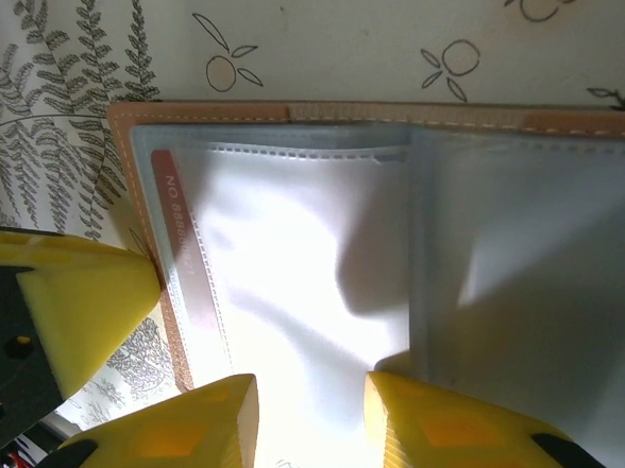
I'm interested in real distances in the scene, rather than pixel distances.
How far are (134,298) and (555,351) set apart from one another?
0.357 ft

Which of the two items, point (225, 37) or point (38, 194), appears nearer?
point (225, 37)

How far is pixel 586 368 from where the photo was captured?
77 mm

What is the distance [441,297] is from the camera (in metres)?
0.086

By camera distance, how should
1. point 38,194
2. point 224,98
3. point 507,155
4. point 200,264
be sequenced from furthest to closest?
point 38,194, point 200,264, point 224,98, point 507,155

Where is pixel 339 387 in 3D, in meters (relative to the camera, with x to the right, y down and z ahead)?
(0.007, 0.042, 0.112)

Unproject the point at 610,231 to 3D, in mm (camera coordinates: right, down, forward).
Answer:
(47, 0, 66)

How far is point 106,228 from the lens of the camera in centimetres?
14.3

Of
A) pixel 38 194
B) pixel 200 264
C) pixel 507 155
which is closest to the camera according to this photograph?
pixel 507 155

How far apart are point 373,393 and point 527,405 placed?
0.034m

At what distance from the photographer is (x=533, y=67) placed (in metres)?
0.064

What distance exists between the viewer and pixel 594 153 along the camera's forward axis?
6.3 cm

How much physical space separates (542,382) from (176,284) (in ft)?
0.331

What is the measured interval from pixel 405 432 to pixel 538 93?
0.057 meters

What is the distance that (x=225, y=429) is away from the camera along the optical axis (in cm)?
6.6

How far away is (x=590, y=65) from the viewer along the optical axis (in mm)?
61

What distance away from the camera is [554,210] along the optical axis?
0.225ft

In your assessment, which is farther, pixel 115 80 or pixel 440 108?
pixel 115 80

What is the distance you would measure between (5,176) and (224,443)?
16.2 cm

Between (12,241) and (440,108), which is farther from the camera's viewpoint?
(12,241)

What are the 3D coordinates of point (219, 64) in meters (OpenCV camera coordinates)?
(-0.021, -0.038, 0.093)

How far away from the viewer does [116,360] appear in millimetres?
183

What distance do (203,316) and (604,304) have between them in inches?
4.07
